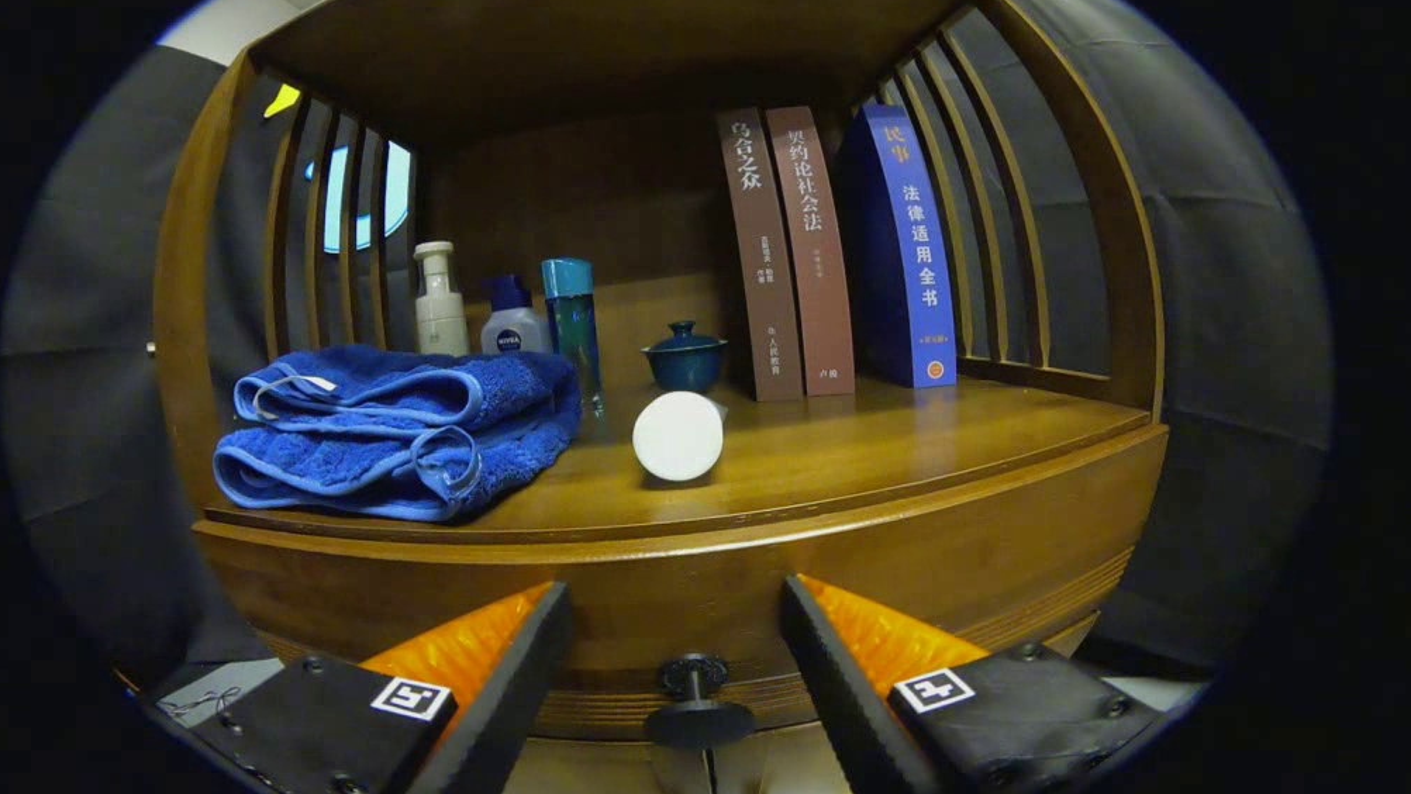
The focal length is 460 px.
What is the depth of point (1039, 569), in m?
0.13
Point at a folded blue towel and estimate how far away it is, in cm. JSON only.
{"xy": [400, 432], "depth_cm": 16.2}
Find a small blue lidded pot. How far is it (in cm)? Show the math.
Position in the image: (685, 359)
Opposite edges: (658, 344), (717, 380)
Apparent size = √((717 − 658)² + (380 − 344)²) = 69 px
Actual size ≈ 6.0 cm
Depth = focal length × actual size / apparent size = 460 × 6.0 / 69 = 40.0 cm
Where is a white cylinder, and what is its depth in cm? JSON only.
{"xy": [676, 435], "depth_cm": 17.9}
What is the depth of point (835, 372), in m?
0.33
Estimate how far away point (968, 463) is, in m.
0.16
